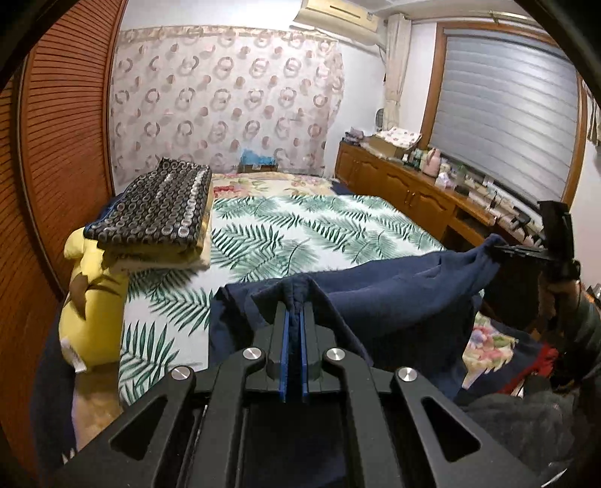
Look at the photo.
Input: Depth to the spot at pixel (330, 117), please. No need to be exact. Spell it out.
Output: two thousand eighty-two millimetres
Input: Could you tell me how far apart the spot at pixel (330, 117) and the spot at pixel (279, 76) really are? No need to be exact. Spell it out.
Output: six hundred eighty-two millimetres
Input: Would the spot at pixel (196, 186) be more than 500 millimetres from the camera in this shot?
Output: no
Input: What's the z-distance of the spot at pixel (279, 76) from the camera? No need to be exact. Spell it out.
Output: one thousand seven hundred two millimetres
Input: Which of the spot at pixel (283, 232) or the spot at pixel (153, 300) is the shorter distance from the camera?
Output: the spot at pixel (153, 300)
